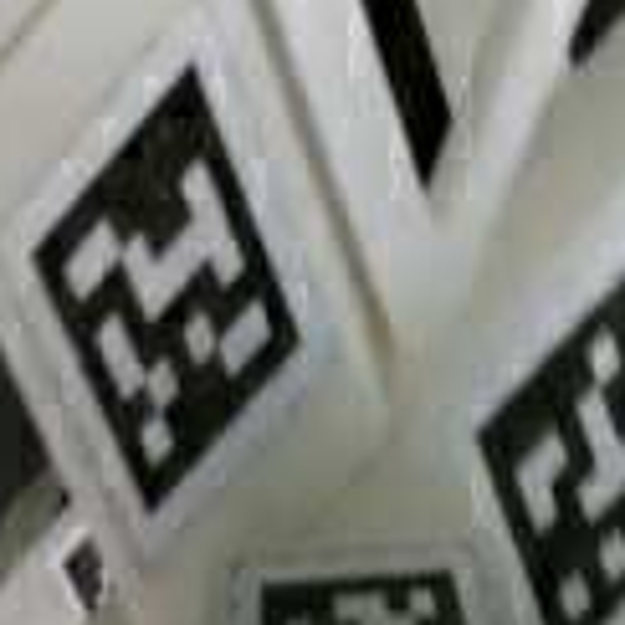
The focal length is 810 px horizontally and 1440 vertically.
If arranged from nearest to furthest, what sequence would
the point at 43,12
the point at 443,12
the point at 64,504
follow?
the point at 43,12
the point at 443,12
the point at 64,504

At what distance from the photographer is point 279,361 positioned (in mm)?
106

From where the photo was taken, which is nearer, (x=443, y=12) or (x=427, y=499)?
(x=427, y=499)

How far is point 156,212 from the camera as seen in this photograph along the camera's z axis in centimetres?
10.3

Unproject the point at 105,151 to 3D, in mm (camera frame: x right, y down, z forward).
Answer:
(-26, -11, 101)

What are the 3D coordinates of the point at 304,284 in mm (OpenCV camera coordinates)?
(-1, -2, 105)

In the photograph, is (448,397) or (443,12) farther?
(443,12)

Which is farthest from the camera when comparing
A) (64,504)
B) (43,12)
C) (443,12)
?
(64,504)

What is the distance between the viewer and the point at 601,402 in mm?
108

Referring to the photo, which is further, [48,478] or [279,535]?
[48,478]

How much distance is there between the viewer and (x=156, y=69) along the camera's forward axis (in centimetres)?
10.0

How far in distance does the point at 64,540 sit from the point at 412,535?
0.089 metres

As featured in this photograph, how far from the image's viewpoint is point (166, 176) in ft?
0.335

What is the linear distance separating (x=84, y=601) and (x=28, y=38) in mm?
88

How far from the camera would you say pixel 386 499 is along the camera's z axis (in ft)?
0.345

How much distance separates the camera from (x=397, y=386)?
109 millimetres

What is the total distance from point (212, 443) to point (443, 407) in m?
0.031

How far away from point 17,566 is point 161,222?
0.084 metres

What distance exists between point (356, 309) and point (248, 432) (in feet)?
0.056

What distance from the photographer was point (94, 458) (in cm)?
10.6

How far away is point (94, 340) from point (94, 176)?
12mm

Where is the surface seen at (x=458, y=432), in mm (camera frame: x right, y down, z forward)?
(20, 9, 108)

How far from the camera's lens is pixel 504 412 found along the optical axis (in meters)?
0.108
